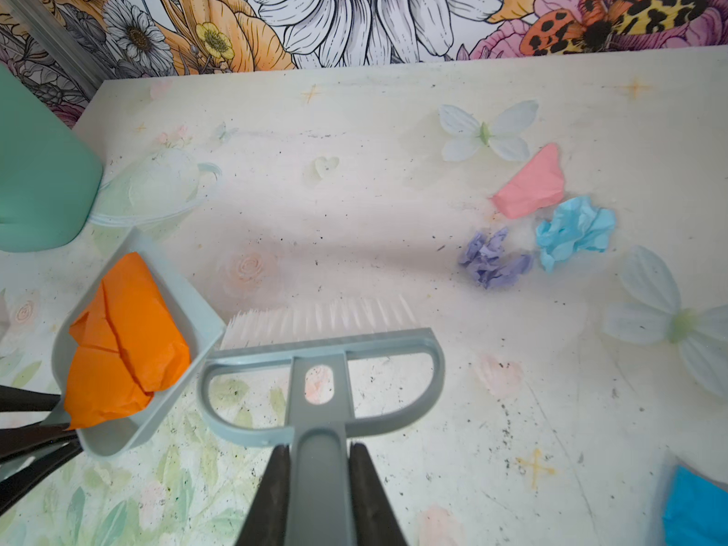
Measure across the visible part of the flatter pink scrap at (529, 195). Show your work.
Real span ≈ 7.0 cm
Endpoints: (507, 218), (559, 167)
Span in pixels = √((559 − 507)² + (218 − 167)²) = 73 px
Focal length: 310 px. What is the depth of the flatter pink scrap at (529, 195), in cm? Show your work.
Distance from the camera = focal length × real span ÷ span in pixels = 310 × 7.0 ÷ 73 = 29.7 cm
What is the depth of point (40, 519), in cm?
34.2
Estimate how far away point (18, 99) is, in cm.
41.9
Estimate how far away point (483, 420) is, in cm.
25.6
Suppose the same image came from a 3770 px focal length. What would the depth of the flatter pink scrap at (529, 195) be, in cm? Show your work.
Distance from the camera = focal length × real span ÷ span in pixels = 3770 × 7.0 ÷ 73 = 361.5 cm
